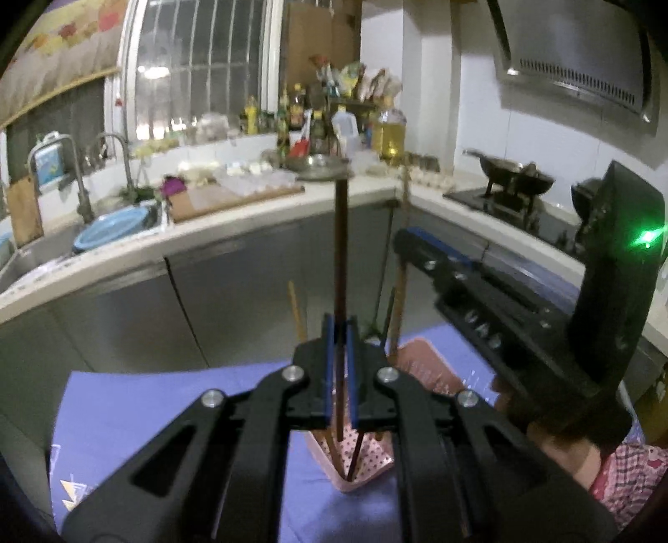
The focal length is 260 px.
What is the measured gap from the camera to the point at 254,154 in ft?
3.300

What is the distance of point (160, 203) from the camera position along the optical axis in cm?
66.8

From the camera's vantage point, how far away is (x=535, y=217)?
68.4 cm

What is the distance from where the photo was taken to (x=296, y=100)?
3.408 feet

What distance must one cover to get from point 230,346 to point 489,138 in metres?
1.360

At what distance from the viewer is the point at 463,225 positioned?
2.266 ft

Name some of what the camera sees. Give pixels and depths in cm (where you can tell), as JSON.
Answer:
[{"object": "dark brown chopstick", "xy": [341, 251]}, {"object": "pink perforated utensil basket", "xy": [368, 459]}, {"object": "wok", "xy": [514, 175], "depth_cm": 63.1}, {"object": "blue basin", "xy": [112, 229]}, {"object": "purple-blue cloth", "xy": [137, 421]}, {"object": "cutting board", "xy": [226, 196], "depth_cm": 65.9}]

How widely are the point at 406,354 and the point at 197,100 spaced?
133.0 centimetres

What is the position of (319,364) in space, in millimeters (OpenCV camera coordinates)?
(-7, 36, 89)

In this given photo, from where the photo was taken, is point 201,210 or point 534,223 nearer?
point 201,210

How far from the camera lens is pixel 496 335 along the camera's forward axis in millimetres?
79

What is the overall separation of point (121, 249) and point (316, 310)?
672 mm

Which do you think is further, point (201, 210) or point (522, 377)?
point (201, 210)

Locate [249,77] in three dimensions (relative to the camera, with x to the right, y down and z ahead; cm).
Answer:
(-45.9, -96.1, 100.8)

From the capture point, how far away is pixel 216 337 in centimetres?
68.4

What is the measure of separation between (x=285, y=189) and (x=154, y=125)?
31.67 inches

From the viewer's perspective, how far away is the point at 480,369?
0.365m

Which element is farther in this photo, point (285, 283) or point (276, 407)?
point (285, 283)
